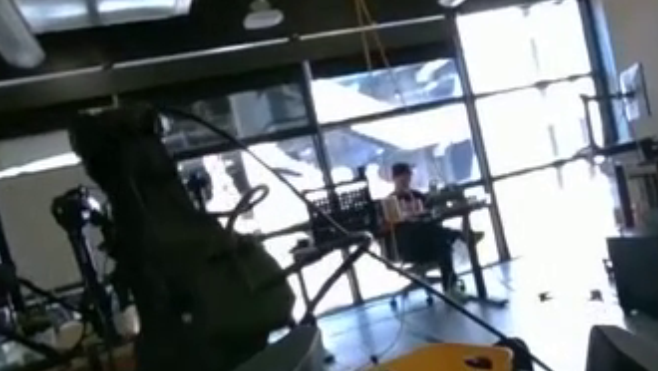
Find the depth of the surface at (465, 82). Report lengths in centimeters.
471.6

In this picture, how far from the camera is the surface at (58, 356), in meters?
1.706

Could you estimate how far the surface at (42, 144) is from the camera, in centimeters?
383.8

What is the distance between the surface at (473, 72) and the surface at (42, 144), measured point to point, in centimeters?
285.1

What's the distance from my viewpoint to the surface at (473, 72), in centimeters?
473.5

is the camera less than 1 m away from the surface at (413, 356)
Yes

